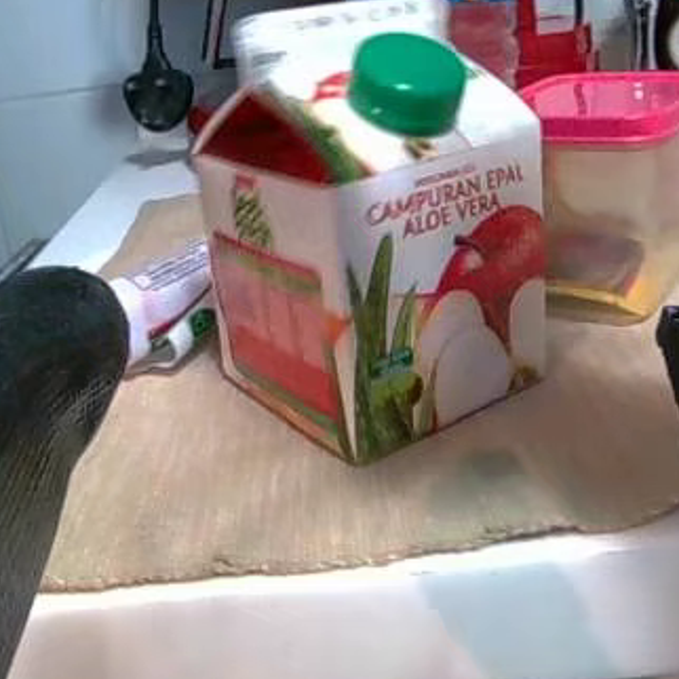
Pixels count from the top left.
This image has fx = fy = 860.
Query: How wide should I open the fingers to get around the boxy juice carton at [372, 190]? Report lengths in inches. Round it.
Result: 3 in
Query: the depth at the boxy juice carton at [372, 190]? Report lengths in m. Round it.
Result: 0.19 m
